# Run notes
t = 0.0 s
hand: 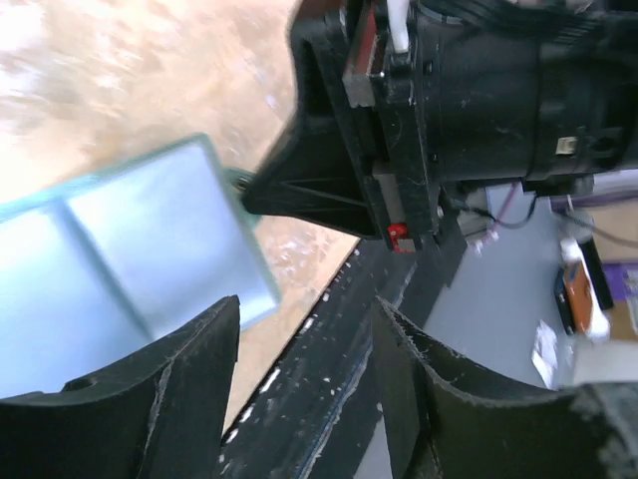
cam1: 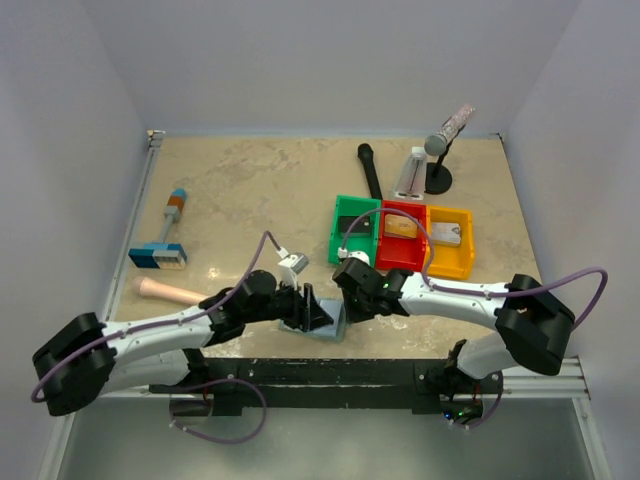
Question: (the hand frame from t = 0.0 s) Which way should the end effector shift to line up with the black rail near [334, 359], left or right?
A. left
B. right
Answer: B. right

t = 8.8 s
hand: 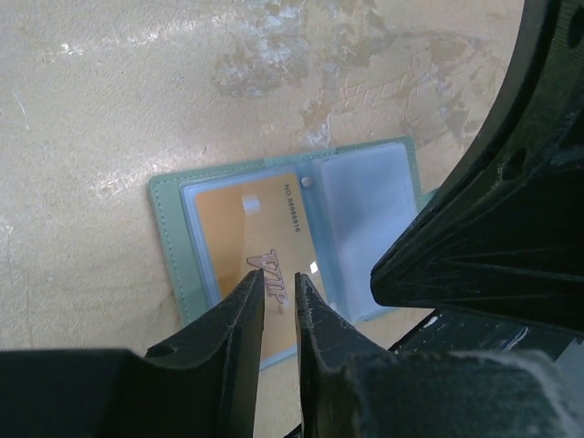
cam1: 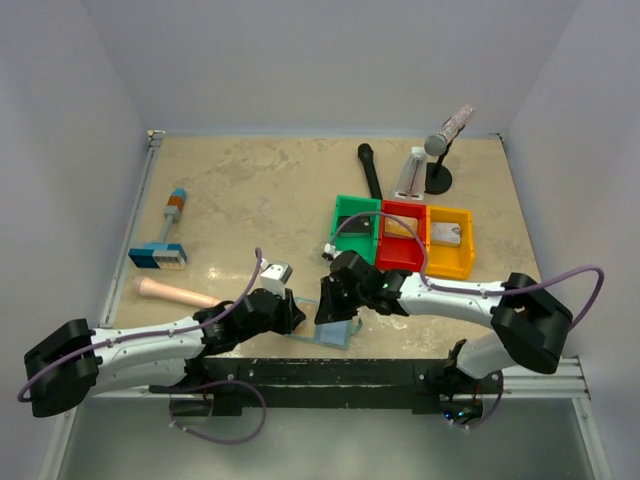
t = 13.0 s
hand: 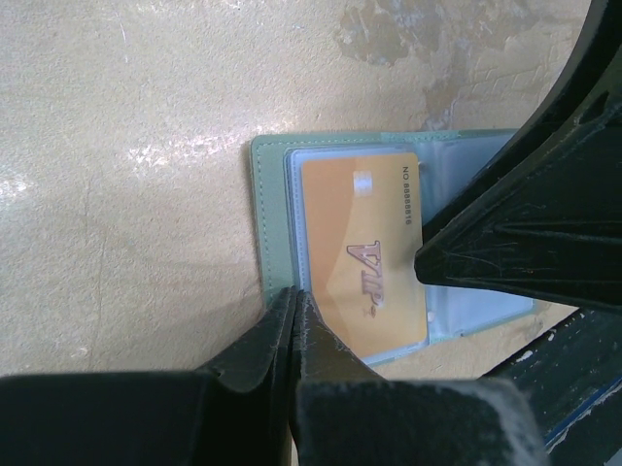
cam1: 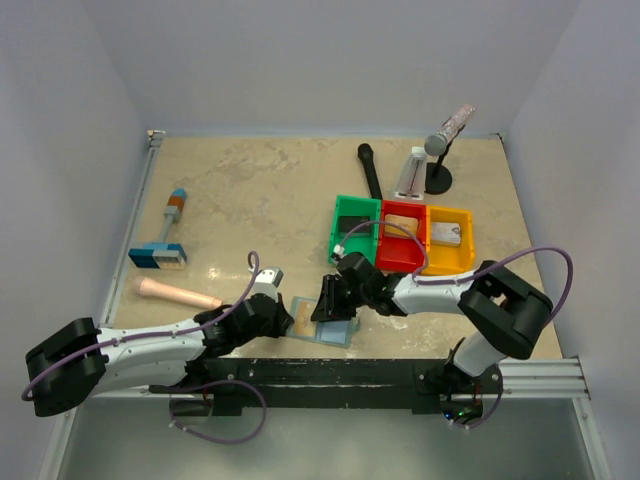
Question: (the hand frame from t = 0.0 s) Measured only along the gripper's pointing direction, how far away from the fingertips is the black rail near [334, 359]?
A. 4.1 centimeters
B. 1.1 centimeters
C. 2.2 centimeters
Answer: A. 4.1 centimeters

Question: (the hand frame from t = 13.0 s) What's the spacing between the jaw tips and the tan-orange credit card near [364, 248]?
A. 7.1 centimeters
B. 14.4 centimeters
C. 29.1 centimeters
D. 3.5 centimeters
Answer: D. 3.5 centimeters

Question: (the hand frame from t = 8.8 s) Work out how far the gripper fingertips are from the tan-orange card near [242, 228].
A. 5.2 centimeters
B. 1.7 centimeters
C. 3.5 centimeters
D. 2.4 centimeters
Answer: C. 3.5 centimeters

